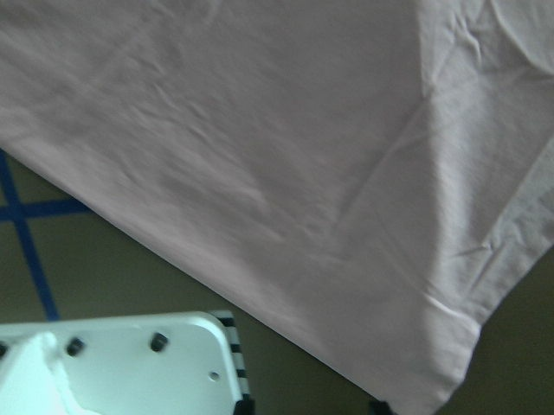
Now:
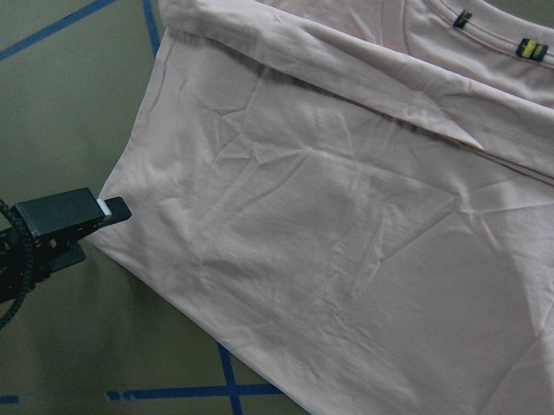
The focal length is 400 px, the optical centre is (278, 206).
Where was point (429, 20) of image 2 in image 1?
out of view
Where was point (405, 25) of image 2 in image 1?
out of view
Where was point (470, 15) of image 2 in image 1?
out of view
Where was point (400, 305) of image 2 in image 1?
[249, 64]
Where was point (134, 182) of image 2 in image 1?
out of view
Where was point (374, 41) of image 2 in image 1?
out of view
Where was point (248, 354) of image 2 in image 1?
[29, 151]
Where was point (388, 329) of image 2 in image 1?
[230, 103]
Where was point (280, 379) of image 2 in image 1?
[78, 186]
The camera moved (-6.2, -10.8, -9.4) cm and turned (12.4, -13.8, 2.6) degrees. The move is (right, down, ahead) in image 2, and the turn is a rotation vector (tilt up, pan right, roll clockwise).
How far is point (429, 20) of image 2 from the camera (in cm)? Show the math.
Match in image 1: out of view, so can't triangulate
Depth ≈ 29.6 cm
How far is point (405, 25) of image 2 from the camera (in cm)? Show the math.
Match in image 1: out of view, so can't triangulate
Depth ≈ 30.2 cm
